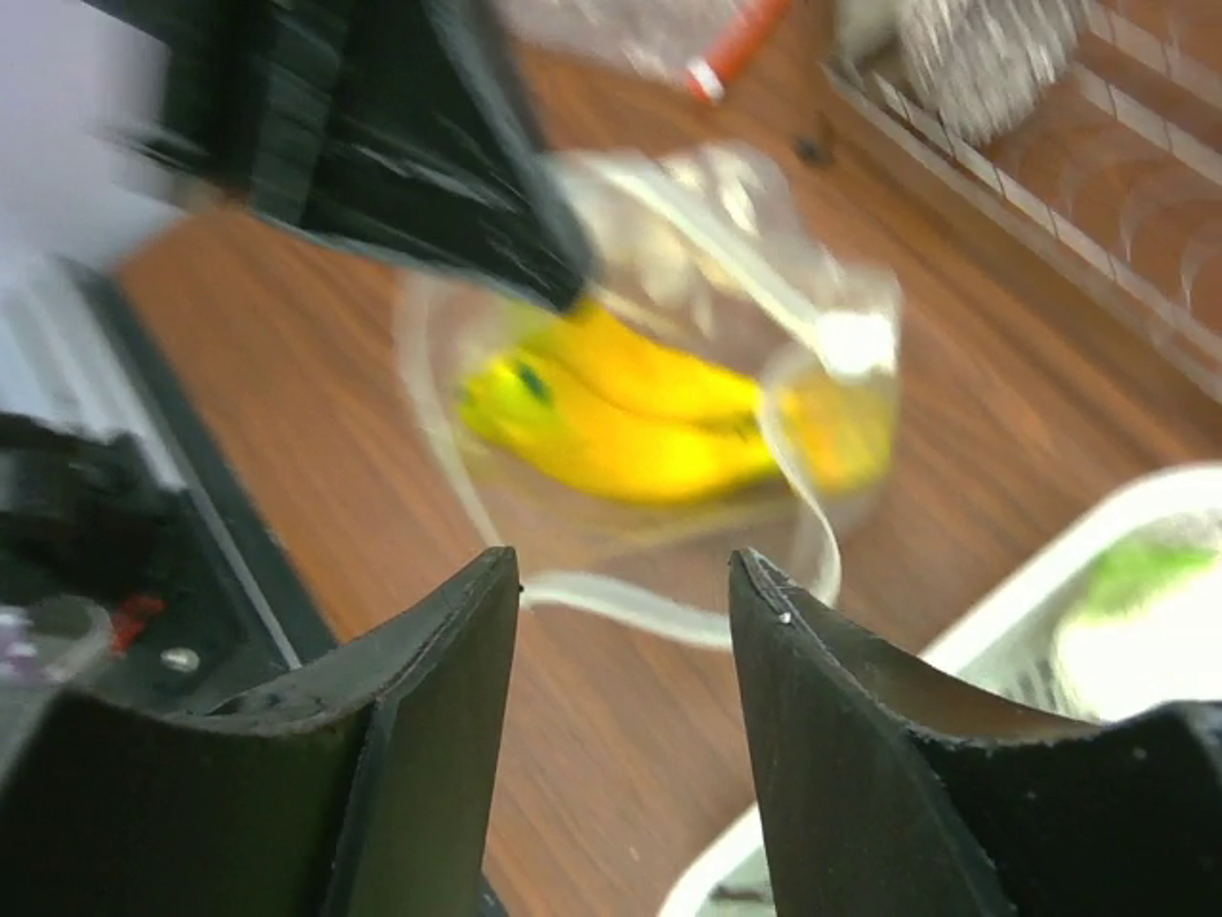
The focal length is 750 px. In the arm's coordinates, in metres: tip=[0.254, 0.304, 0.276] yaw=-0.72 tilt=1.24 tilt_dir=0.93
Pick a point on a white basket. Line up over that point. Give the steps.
White basket: at (999, 644)
Spot straight below the gripper: (729, 679)
Error right in the image ≈ 0.120 m
Error up in the image ≈ 0.007 m
Image right, in the arm's axes = (cos(yaw), sin(yaw)) = (cos(-0.72), sin(-0.72)) = (0.752, -0.659)
Image up, in the arm's axes = (-sin(yaw), cos(yaw)) = (0.659, 0.752)
Move = error right × image right + error up × image up = 0.120 × (0.752, -0.659) + 0.007 × (0.659, 0.752) = (0.095, -0.074) m
Goal = tip + move = (0.254, 0.304) + (0.095, -0.074) = (0.349, 0.230) m
Length of the move = √(0.095² + (-0.074)²) = 0.120 m
Already lined up (within 0.02 m)? 0.120 ≥ 0.02, so no
